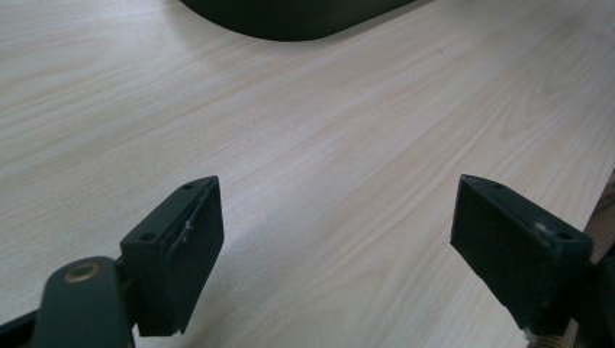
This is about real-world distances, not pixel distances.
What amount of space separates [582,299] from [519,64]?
26.9cm

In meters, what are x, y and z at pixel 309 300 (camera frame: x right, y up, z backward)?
(0.001, -0.054, -0.134)

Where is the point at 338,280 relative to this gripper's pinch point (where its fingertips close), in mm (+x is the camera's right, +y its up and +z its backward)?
(4, -40, -28)

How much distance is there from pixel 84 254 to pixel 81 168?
0.124ft

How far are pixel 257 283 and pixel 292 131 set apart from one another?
0.267ft

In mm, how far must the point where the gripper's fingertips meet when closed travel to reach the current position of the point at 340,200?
48

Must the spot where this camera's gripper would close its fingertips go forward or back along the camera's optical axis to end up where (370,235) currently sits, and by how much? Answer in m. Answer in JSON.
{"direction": "forward", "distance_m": 0.042}

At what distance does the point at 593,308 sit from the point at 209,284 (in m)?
0.117

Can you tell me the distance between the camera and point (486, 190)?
8.7 centimetres

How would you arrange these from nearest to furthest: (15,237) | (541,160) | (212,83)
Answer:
(15,237)
(212,83)
(541,160)

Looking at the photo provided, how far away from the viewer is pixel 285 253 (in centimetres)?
14.1

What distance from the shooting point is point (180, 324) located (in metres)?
0.068

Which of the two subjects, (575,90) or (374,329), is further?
(575,90)

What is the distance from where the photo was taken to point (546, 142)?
227 mm

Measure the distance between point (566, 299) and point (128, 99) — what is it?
0.181 metres

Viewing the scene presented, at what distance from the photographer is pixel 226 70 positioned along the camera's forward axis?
0.180m

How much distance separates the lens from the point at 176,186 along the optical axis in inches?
5.58

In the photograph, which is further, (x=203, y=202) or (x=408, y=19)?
(x=408, y=19)

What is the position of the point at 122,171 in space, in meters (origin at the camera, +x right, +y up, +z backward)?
(-0.082, 0.001, -0.139)

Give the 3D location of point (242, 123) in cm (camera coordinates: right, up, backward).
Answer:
(-3.4, 2.7, -16.6)

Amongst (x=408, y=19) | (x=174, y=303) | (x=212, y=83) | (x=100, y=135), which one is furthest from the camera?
(x=408, y=19)

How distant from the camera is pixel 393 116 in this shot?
0.198m

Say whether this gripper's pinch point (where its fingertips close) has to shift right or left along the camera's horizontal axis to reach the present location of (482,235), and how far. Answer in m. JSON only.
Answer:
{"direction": "right", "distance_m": 0.038}

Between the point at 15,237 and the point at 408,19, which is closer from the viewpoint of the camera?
the point at 15,237

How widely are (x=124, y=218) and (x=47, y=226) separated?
27mm

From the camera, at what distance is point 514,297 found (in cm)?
7.6

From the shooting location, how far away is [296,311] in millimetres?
131
